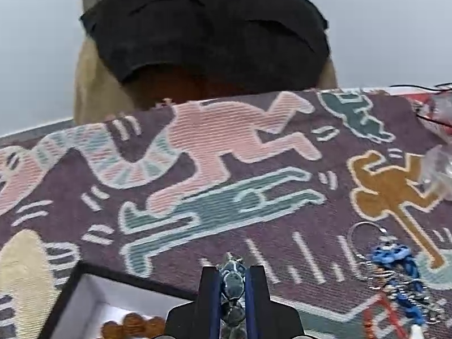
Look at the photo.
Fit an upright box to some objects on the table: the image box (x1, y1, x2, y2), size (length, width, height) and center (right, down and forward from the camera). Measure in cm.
1. blue keychain: [369, 244, 428, 325], [8.3, 4.8, 2.5], [16.6, 10.2, 28.0] cm

